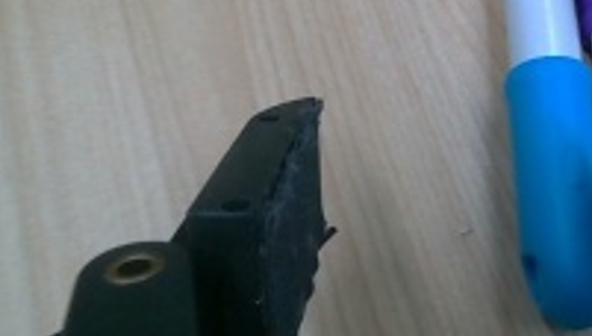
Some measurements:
Input: What's nearer the camera in this picture, the spot at pixel (195, 54) or the spot at pixel (552, 142)? Answer in a sentence.
Output: Of the two, the spot at pixel (195, 54) and the spot at pixel (552, 142), the one nearest the camera is the spot at pixel (552, 142).
Input: How far away from the viewer does the spot at pixel (107, 25) sit? Roughly is fine. Answer in a sentence.
Output: From the viewpoint of this photo, the spot at pixel (107, 25) is 15 centimetres away.
Input: Is distance camera to the spot at pixel (104, 89) smaller than 7.3 centimetres?
Output: no
Input: nearer the camera? the spot at pixel (561, 278) or the spot at pixel (237, 308)
Answer in a sentence.
Output: In this photo, of the spot at pixel (561, 278) and the spot at pixel (237, 308), the one closer to the camera is the spot at pixel (237, 308).
Input: How far is the spot at pixel (25, 10) from where the picture was taken? Roughly is fine. Answer in a sentence.
Output: Measured from the camera, the spot at pixel (25, 10) is 15 centimetres away.
